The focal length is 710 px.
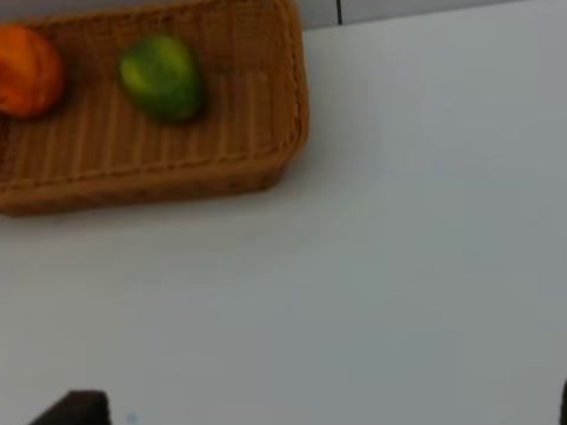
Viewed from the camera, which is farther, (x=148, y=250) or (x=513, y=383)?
(x=148, y=250)

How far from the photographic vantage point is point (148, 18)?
61.5 cm

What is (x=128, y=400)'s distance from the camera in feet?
1.585

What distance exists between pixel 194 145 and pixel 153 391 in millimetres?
214

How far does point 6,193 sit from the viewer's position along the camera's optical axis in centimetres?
52.6

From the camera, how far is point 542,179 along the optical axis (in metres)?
0.538

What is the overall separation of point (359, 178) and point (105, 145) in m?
0.220

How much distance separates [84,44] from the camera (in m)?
0.636

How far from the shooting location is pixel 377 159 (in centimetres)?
57.4

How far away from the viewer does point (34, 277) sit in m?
0.557

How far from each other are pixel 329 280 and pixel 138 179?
155 millimetres

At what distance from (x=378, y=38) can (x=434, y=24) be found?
0.176 ft

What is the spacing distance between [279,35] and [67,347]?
0.970ft

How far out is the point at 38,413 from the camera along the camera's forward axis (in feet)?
1.599

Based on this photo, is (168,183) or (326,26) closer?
(168,183)

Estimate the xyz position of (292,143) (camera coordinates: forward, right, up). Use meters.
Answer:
(0.509, 0.006, 0.050)

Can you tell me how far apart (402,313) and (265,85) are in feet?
0.822

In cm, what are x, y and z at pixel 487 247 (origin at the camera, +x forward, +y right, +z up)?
(50.9, 14.8, -2.6)

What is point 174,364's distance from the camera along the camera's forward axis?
1.616 feet

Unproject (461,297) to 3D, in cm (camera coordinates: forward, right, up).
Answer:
(48.9, 12.4, -5.9)

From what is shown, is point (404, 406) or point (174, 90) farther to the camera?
point (174, 90)
